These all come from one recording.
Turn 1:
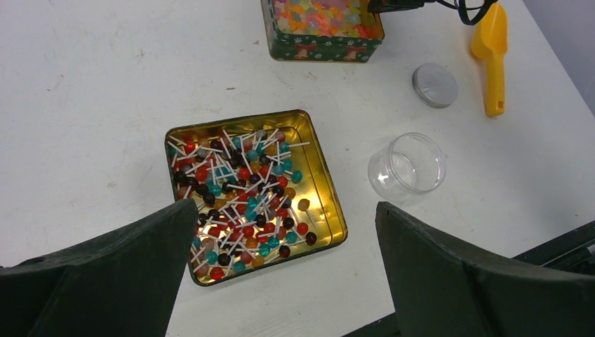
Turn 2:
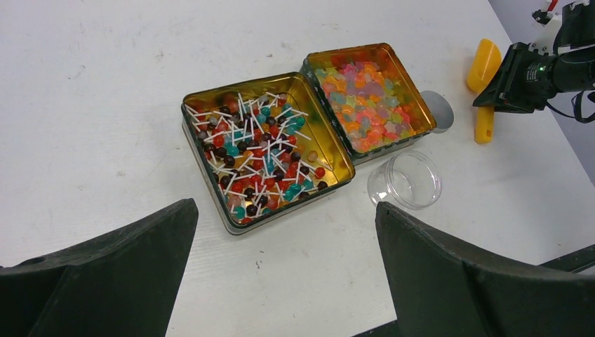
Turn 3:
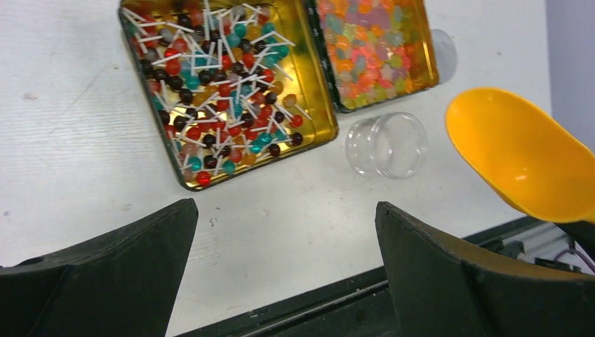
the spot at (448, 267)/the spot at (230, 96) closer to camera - The spot at (448, 267).
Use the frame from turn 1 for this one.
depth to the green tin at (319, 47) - 17.6 inches.
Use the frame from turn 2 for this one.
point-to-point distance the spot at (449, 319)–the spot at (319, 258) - 12.7 inches.
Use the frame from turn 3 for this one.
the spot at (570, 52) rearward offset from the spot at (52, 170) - 14.7 inches.
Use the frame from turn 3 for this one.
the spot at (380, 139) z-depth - 16.5 inches.
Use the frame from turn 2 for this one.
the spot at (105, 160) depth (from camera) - 13.8 inches.
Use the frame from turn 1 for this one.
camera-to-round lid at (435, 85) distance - 20.2 inches.
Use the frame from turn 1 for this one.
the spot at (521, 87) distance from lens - 23.1 inches.
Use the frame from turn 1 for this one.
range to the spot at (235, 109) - 16.3 inches.
